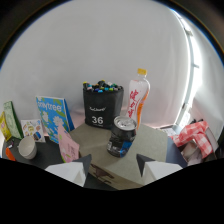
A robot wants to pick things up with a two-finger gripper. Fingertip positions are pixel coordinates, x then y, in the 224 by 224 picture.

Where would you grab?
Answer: [[107, 128], [139, 136]]

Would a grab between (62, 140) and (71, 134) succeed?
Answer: Yes

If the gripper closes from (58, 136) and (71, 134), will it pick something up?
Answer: Yes

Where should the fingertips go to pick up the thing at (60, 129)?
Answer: [[63, 139], [71, 135]]

